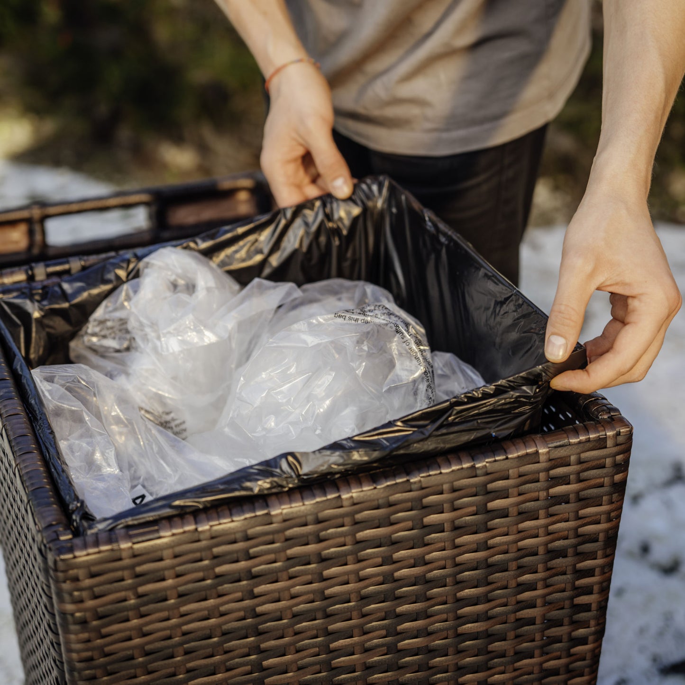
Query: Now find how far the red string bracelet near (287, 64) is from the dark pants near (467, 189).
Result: approximately 23.8 cm
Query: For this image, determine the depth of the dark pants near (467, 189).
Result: approximately 119.1 cm
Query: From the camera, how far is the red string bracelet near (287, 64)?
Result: approximately 113.2 cm
